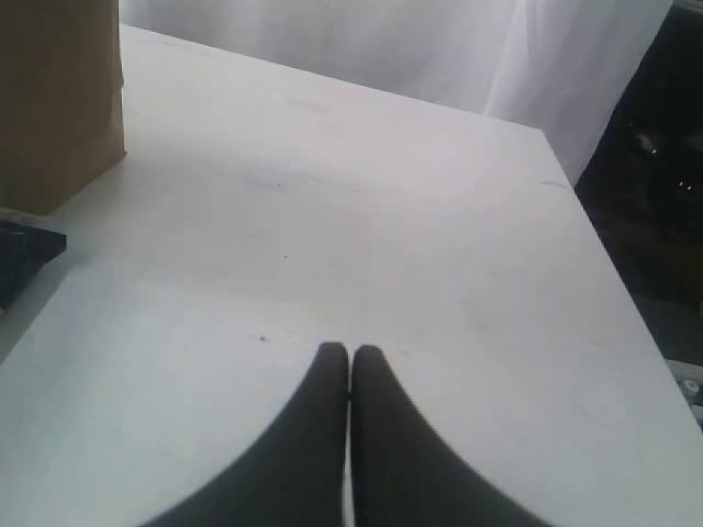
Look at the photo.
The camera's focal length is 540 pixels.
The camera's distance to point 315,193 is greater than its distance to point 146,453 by 0.22 metres.
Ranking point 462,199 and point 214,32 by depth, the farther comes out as point 214,32.
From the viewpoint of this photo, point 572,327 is 0.40 metres away.
